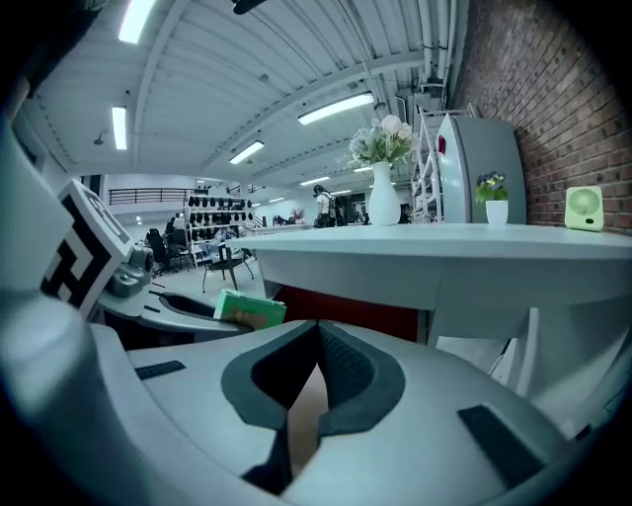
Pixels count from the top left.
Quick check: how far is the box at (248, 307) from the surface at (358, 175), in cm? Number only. 460.1
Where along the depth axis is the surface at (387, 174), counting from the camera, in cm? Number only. 42.4
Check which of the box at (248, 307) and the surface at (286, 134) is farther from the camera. surface at (286, 134)
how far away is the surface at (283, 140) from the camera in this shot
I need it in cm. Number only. 305.5
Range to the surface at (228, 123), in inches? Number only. 81.5
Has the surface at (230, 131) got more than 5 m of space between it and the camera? no
